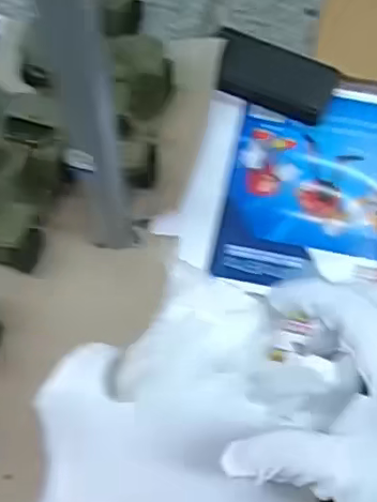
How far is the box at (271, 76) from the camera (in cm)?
68.9
